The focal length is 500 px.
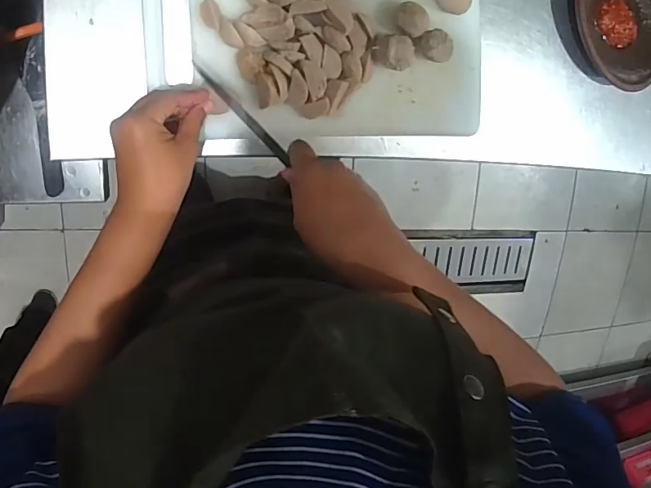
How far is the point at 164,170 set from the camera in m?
0.372

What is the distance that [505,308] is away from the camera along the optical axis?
5.536 ft

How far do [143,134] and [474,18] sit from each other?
34.4 cm

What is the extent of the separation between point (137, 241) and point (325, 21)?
0.250 m

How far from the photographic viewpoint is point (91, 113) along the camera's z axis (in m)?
0.420

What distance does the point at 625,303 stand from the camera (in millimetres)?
1898

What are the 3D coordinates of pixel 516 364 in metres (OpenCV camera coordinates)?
(0.152, 0.091, 0.364)

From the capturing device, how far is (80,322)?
13.70 inches

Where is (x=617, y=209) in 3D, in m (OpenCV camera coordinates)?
(1.131, -0.121, 1.682)

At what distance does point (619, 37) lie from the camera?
491mm

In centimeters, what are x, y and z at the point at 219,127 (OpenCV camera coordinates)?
(-9.5, -10.8, 44.8)

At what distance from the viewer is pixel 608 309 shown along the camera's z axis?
6.205ft

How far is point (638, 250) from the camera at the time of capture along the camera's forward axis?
181.3 centimetres

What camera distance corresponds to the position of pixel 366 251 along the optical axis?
355 mm
